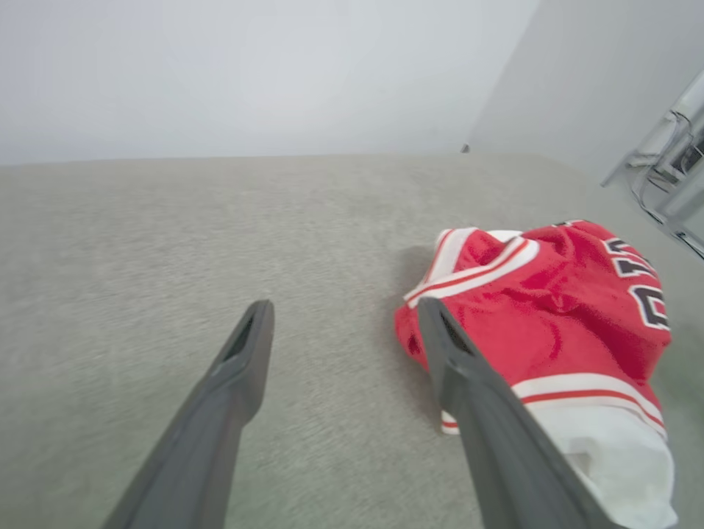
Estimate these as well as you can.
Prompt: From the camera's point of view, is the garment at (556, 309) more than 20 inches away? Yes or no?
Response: No.

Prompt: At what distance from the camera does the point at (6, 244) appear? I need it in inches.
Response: Roughly 8.5 inches from the viewpoint.

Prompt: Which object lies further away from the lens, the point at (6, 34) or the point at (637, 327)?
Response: The point at (6, 34), it's more distant.

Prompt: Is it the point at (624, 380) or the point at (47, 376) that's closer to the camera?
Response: Should be the point at (47, 376).

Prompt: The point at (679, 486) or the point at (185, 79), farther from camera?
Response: That would be the point at (185, 79).

